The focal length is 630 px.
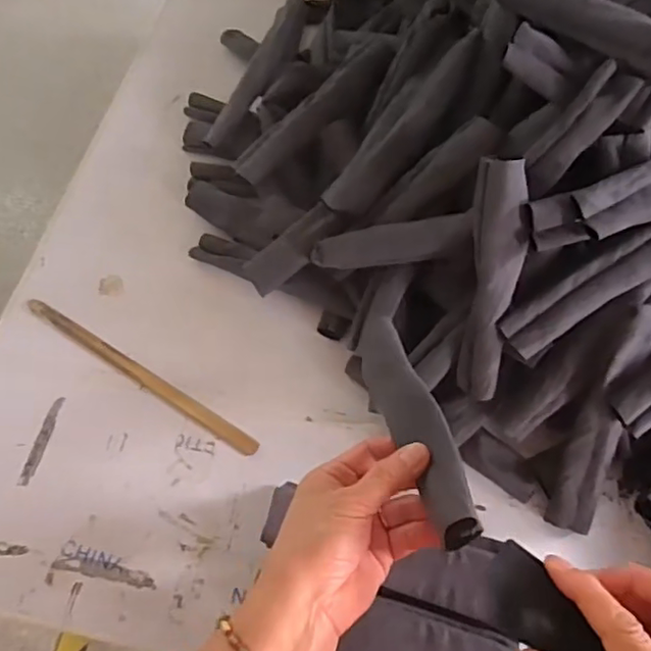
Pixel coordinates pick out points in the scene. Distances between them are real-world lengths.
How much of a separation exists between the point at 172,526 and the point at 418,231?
315 millimetres

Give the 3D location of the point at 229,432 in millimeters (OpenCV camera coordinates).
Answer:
(-84, 93, 547)

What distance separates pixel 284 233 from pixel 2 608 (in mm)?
385

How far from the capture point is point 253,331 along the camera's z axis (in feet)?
1.970

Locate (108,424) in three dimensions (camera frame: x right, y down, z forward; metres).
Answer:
(-0.192, 0.088, 0.555)

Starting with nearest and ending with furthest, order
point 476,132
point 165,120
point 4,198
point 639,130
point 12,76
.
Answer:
1. point 639,130
2. point 476,132
3. point 165,120
4. point 4,198
5. point 12,76

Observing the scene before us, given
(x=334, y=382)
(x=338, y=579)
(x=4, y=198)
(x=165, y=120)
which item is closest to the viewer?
(x=338, y=579)

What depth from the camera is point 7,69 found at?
205.7 cm

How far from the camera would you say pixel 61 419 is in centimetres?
56.0

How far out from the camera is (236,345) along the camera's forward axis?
0.596 metres

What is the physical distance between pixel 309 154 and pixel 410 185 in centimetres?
13.9

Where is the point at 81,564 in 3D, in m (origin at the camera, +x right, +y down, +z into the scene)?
(-0.195, 0.191, 0.500)

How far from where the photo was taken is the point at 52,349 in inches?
23.18

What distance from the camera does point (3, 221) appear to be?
62.96 inches

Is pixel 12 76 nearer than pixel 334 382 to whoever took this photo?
No

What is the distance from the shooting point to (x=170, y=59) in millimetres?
763

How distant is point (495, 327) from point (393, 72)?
0.262 metres

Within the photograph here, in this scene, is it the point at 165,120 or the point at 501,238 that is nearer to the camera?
the point at 501,238

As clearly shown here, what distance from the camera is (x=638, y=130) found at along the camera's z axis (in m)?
0.437

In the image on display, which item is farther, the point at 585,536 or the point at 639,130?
the point at 585,536

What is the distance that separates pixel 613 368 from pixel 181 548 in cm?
36.5

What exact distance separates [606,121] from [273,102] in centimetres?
33.8

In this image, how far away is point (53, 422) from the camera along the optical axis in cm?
55.9
